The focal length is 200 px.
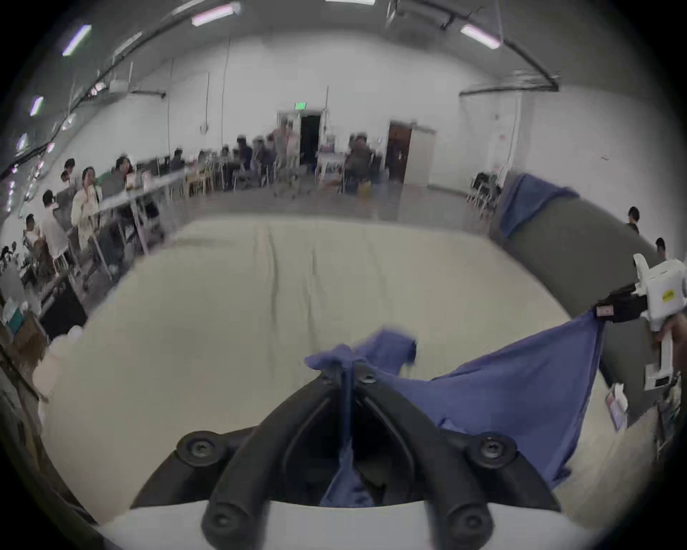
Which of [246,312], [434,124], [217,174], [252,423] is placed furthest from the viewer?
[434,124]

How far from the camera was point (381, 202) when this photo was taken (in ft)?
12.432

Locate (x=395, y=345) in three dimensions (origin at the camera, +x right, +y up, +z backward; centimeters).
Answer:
(11.5, -15.7, -43.1)

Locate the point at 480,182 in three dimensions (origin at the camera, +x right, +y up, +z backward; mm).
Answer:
(4190, 2873, -4925)

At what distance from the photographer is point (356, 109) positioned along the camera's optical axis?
4.923m

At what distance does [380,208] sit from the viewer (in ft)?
11.017

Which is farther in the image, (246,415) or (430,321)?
(430,321)

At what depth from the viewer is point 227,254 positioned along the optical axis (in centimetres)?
72.0

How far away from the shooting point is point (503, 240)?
998 millimetres

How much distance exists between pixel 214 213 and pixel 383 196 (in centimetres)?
340.2

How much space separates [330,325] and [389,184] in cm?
621.8

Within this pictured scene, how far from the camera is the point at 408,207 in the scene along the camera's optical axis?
3.684 m

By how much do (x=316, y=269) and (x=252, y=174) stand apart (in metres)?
4.252

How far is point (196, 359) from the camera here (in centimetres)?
36.0

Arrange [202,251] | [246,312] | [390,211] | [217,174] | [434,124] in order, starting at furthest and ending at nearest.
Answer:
[434,124] → [217,174] → [390,211] → [202,251] → [246,312]

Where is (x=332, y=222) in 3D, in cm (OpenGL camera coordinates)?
(-6.1, 28.2, -106.7)

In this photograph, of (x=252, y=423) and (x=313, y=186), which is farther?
(x=313, y=186)

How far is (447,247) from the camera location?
95.5 cm

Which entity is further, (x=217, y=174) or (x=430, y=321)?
(x=217, y=174)

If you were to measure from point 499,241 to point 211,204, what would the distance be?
13.730 ft

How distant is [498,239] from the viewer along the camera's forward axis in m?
1.045

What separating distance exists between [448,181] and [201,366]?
8.138 meters

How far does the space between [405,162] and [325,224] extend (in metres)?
6.453
